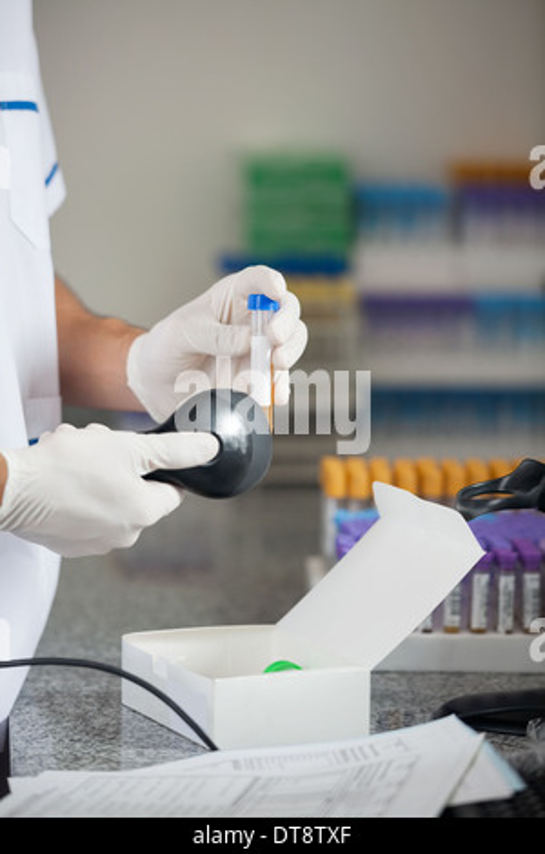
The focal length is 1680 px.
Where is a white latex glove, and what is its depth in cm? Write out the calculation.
Location: (213, 340)
Endpoints: (129, 384), (298, 302)
Span in pixels = sqrt((298 - 129)**2 + (384 - 302)**2) = 188 px
Physical span ~ 12.5 cm
Distance = focal length * physical span / span in pixels = 1680 * 12.5 / 188 = 111.7 cm
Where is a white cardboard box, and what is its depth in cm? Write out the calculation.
Location: (309, 636)
Endpoints: (164, 724), (473, 535)
Span in pixels = sqrt((473 - 164)**2 + (724 - 535)**2) = 362 px
Physical span ~ 20.7 cm
Distance = focal length * physical span / span in pixels = 1680 * 20.7 / 362 = 96.1 cm
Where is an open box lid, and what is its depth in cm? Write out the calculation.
Location: (387, 578)
Endpoints: (317, 644), (458, 513)
Span in pixels = sqrt((458 - 317)**2 + (644 - 513)**2) = 192 px
Physical span ~ 11.1 cm
Distance = focal length * physical span / span in pixels = 1680 * 11.1 / 192 = 97.1 cm
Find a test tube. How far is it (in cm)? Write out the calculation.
Location: (262, 353)
Endpoints: (258, 295), (271, 431)
Span in pixels = sqrt((271 - 258)**2 + (431 - 295)**2) = 137 px
Physical span ~ 8.6 cm
Distance = focal length * physical span / span in pixels = 1680 * 8.6 / 137 = 105.5 cm
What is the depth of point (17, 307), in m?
1.098
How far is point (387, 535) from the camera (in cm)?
99.4
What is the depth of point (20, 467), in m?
0.877
